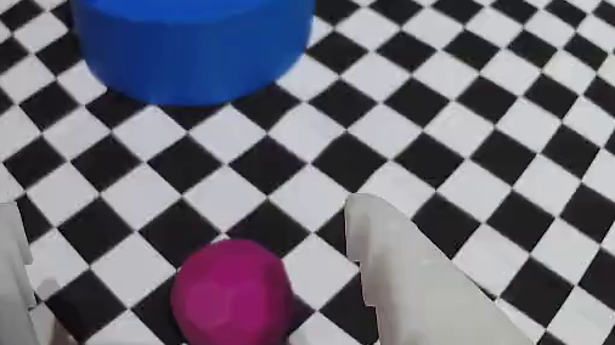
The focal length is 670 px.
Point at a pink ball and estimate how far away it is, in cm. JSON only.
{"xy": [231, 298], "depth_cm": 16.0}
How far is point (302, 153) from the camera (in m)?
0.23
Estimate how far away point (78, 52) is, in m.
0.26
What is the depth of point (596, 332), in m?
0.18
